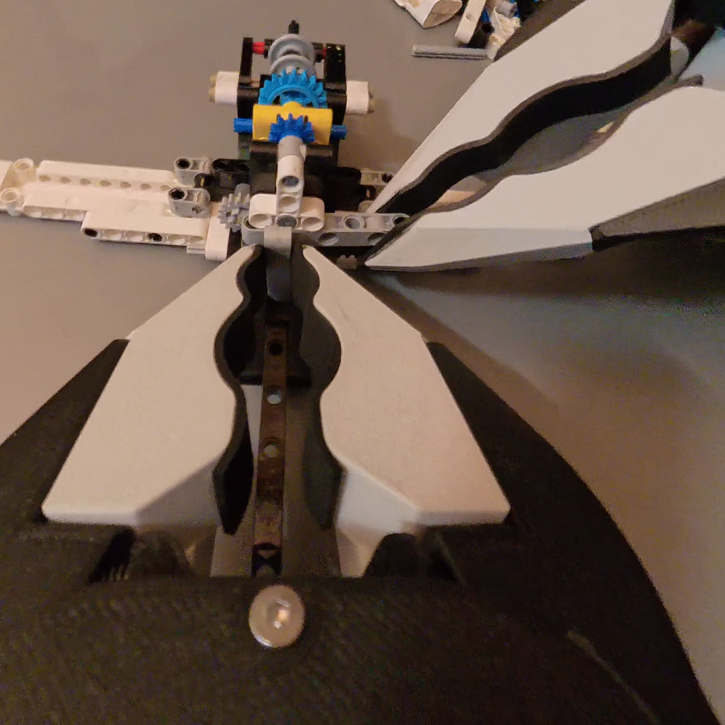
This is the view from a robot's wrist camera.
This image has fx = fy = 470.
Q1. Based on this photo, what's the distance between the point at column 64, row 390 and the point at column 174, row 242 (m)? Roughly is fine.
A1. The distance is about 0.11 m.

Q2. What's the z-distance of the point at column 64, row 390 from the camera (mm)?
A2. Close to 76 mm.

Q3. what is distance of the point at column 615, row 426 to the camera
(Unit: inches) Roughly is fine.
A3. The camera is 8 in from the point at column 615, row 426.

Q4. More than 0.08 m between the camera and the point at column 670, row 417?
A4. yes

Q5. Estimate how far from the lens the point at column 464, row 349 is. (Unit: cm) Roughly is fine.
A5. The camera is 19 cm from the point at column 464, row 349.

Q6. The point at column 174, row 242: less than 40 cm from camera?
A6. yes

